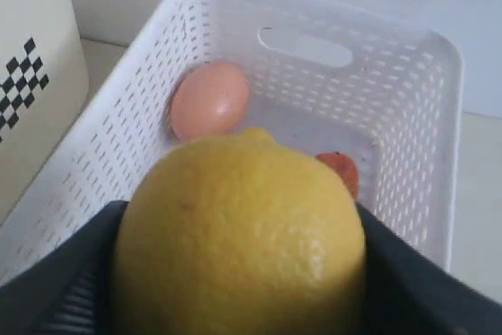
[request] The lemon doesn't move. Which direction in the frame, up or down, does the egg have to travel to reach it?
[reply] down
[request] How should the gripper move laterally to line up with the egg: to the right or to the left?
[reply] left
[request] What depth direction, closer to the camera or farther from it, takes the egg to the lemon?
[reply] closer
